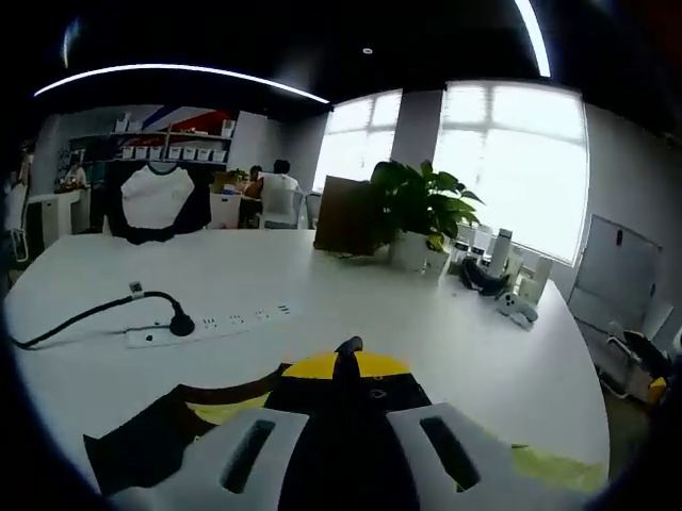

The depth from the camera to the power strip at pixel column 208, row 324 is 0.26 meters.
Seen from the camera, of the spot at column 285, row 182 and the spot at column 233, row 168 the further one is the spot at column 233, row 168.
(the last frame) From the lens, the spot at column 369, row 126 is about 3.01 meters away.
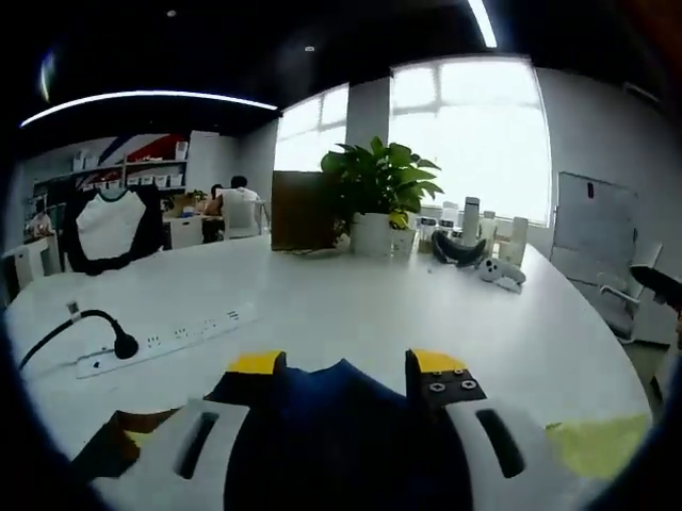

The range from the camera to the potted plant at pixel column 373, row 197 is 0.62 meters.
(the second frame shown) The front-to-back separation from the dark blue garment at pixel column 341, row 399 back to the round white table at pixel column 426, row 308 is 0.19 meters.
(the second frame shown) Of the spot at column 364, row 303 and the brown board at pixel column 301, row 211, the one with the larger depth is the brown board at pixel column 301, row 211.
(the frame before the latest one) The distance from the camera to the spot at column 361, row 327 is 0.35 meters.
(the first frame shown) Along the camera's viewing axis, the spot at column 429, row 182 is 0.66 meters out.
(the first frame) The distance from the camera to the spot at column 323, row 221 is 0.75 meters.
